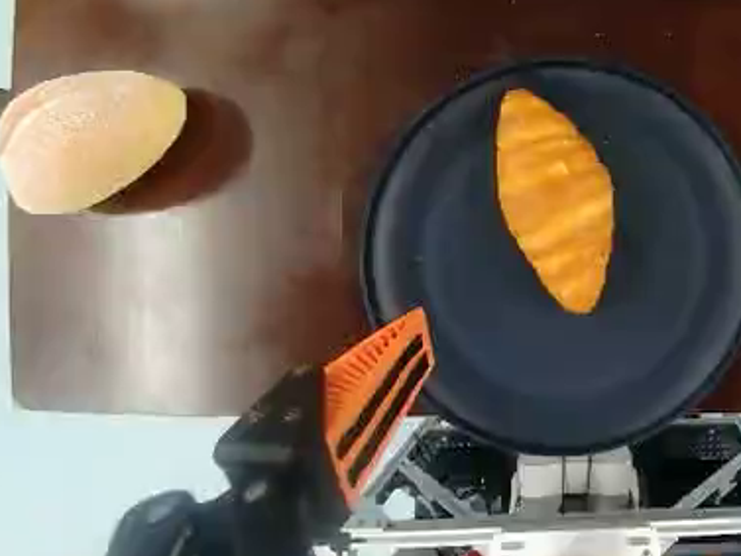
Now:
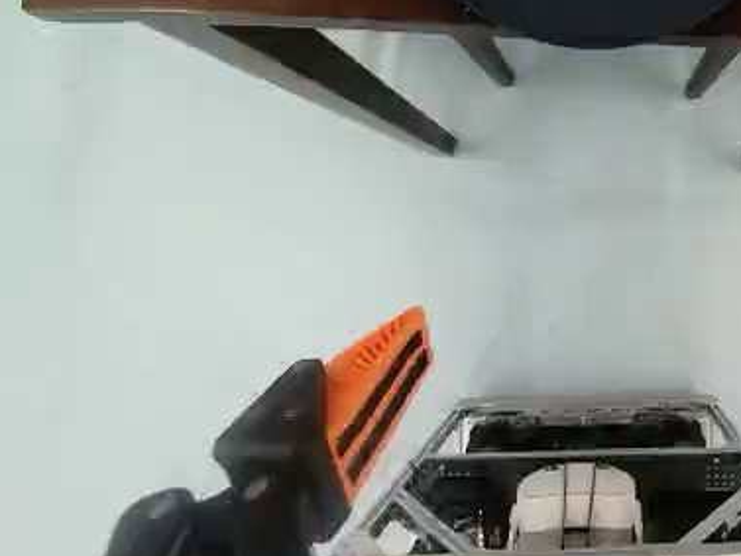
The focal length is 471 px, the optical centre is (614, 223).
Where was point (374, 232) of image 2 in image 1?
hidden
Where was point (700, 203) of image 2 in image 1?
hidden
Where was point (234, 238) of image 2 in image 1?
hidden
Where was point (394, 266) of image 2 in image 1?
hidden
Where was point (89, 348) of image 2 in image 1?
[97, 473]
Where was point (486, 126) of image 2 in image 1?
hidden
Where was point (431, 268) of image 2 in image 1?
hidden
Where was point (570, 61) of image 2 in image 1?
hidden
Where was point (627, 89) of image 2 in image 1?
hidden
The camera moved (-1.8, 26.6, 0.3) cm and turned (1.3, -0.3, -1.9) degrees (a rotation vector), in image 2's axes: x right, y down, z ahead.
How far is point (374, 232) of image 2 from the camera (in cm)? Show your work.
In image 1: hidden, so can't triangulate
Depth ≈ 100.4 cm
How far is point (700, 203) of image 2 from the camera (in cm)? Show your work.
In image 1: hidden, so can't triangulate
Depth ≈ 103.5 cm
